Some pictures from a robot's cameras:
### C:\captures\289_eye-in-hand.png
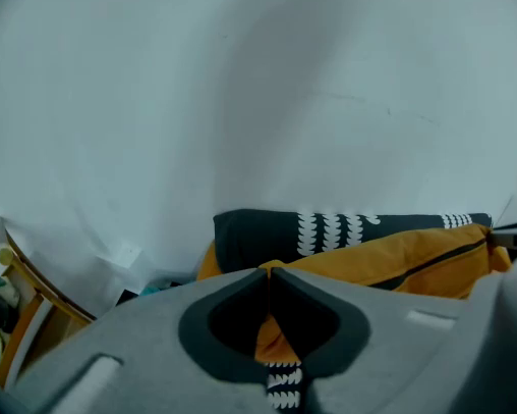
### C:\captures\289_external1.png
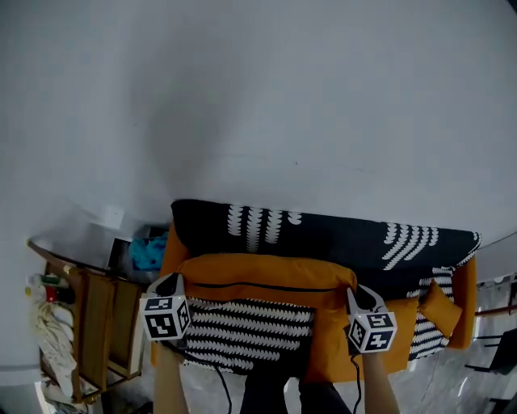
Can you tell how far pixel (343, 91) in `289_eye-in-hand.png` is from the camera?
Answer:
I'd say 22.5 centimeters.
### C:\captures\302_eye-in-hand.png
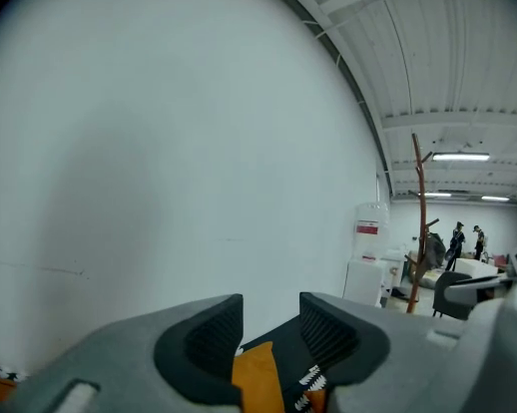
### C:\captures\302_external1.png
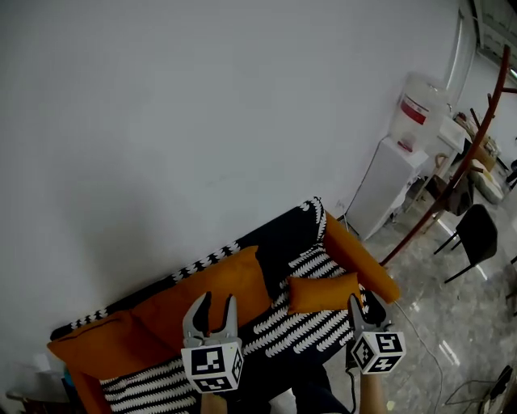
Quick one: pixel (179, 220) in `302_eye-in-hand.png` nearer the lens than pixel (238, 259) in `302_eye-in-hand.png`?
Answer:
Yep.
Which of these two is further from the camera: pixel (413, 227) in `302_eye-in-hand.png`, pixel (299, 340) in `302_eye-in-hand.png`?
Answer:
Looks like pixel (413, 227) in `302_eye-in-hand.png`.
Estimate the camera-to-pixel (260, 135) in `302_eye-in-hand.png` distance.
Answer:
Depth: 47.1 centimeters.
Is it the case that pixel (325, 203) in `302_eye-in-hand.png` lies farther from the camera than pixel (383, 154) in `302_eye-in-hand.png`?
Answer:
Nope.
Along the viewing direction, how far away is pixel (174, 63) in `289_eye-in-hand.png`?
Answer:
The depth is 21.1 centimeters.
